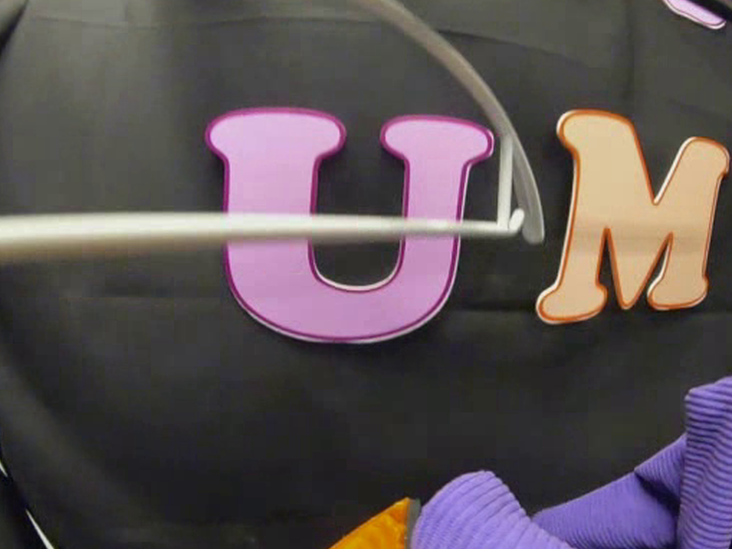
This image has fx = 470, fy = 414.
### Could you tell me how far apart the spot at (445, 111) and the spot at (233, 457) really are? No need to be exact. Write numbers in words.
fifty-two centimetres

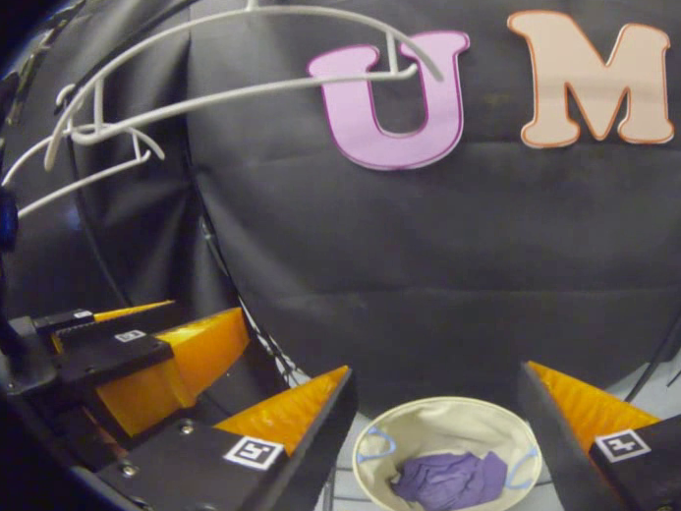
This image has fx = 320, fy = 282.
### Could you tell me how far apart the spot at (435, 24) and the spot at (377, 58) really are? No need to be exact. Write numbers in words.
thirteen centimetres

